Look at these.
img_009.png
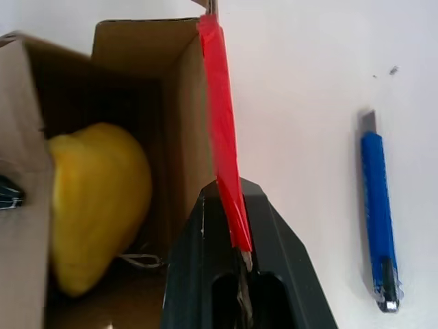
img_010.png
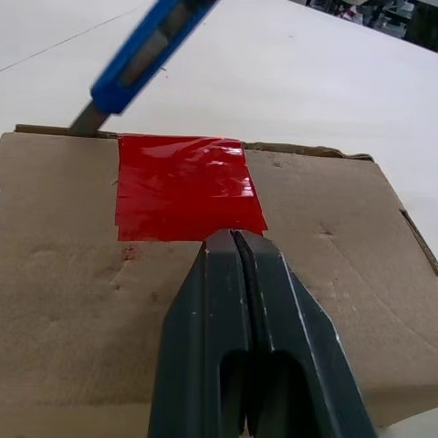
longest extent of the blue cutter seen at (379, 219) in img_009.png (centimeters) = 12
